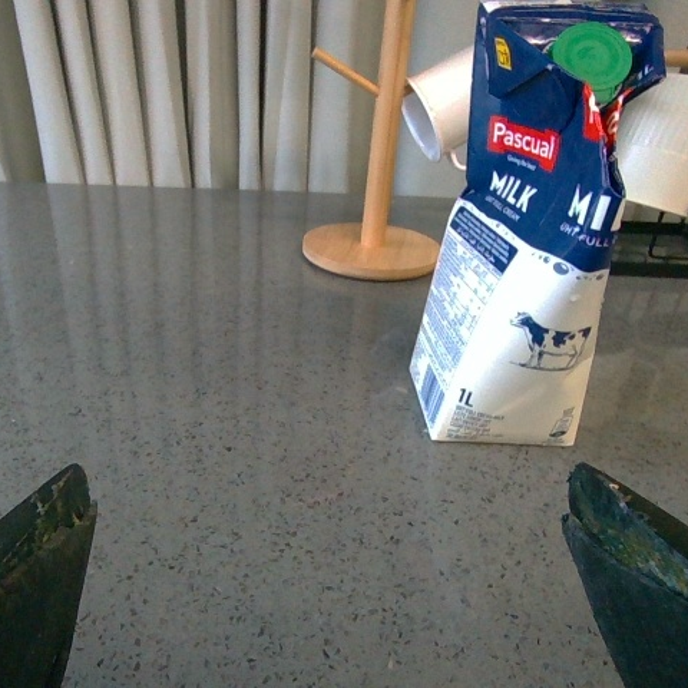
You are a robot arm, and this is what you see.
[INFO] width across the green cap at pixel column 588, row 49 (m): 0.03
